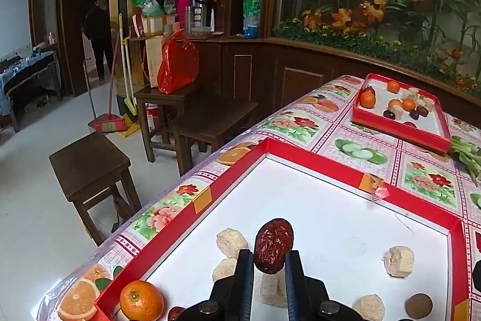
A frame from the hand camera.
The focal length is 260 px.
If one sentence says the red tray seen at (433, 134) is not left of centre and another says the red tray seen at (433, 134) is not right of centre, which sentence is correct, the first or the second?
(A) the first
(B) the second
A
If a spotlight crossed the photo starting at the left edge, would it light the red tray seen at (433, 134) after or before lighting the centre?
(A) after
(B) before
A
